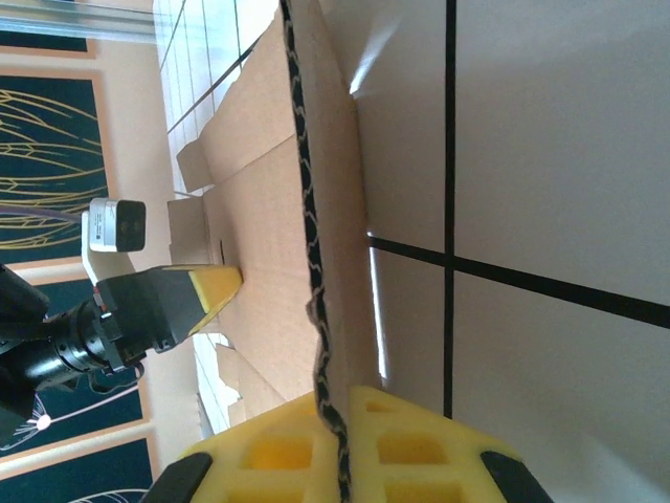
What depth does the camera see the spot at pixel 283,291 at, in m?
0.249 m
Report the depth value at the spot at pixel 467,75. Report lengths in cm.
10.1 cm
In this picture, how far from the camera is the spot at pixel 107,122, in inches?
28.8 in
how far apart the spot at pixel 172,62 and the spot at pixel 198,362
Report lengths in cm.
52.8 cm
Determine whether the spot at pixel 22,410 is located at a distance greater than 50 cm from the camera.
no
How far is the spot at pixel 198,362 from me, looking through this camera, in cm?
79.6 cm
